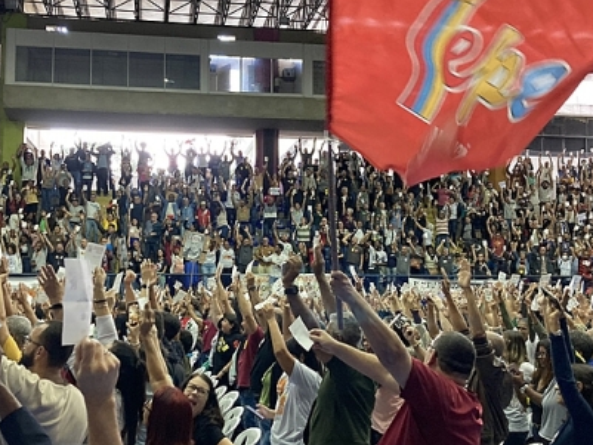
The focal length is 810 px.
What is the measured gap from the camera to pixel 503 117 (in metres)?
3.55

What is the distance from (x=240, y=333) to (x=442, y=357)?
5.41 metres

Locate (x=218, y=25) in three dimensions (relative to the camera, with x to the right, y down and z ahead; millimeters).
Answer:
(-2661, -6672, 27221)

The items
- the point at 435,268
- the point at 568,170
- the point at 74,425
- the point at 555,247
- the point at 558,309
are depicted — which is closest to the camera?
the point at 74,425

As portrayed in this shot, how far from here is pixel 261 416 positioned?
6.33 metres

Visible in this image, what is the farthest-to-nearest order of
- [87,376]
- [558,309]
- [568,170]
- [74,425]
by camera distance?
[568,170] > [558,309] > [74,425] > [87,376]

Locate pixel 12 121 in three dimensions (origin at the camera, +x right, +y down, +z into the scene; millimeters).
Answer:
(-9300, -3294, 26109)

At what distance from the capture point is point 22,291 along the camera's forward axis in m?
6.57

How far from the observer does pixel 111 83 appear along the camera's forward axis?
2612cm

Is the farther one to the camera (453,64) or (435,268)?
(435,268)

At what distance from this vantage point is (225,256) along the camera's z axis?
1392 cm

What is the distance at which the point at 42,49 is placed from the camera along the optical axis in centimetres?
2556

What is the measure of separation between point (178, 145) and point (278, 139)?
144 inches

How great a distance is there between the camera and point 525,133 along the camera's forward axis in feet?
11.7

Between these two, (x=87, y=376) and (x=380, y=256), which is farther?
(x=380, y=256)

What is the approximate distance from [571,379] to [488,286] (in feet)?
33.4

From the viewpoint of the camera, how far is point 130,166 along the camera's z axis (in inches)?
899

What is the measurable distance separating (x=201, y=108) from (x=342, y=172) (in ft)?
18.7

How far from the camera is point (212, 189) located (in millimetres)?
22416

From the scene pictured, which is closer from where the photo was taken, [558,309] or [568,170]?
[558,309]

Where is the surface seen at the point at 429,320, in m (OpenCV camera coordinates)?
(1.10, 0.81, 6.73)

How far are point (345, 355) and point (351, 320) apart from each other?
1.75 metres

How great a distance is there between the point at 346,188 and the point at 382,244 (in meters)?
3.66
